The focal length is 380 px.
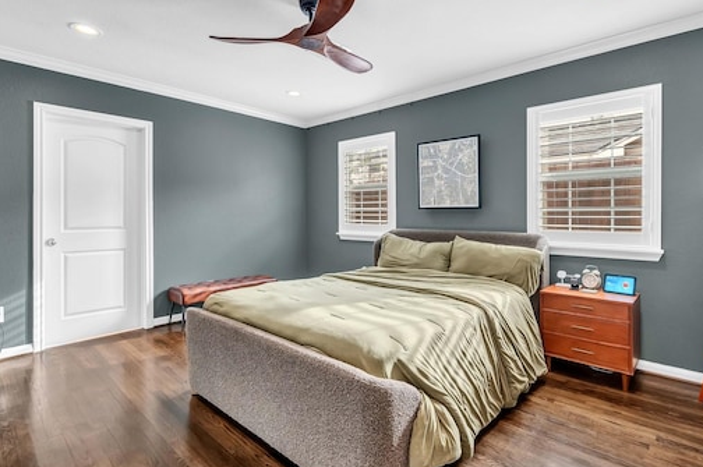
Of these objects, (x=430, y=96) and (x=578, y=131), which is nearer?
(x=578, y=131)

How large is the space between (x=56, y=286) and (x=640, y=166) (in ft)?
17.1

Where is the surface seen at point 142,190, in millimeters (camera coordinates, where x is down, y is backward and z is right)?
(-471, -4181, -2195)

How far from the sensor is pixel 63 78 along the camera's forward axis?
144 inches

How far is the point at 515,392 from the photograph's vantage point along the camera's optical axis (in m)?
2.32

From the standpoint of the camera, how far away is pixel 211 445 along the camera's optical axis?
2.13 m

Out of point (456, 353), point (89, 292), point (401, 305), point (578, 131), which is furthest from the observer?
point (89, 292)

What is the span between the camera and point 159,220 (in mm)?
4307

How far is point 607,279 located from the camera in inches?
112

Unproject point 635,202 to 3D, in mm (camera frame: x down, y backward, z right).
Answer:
(-244, -2810, 2235)

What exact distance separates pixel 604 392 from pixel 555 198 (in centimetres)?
159

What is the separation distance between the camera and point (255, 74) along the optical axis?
3.78 metres

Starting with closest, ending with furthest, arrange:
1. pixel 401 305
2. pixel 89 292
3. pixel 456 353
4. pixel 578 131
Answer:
pixel 456 353, pixel 401 305, pixel 578 131, pixel 89 292

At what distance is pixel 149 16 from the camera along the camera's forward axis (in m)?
2.70

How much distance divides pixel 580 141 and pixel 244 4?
282 cm

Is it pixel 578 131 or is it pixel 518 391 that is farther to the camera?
pixel 578 131

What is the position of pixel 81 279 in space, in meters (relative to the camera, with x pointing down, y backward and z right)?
(0.44, -3.95, -2.64)

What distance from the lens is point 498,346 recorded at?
2332 millimetres

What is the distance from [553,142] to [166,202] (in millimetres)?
4029

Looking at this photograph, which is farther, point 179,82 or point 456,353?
point 179,82

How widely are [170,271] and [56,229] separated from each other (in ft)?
3.57

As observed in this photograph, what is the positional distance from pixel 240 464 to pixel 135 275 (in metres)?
2.98

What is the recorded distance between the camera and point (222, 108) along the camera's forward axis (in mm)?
4749
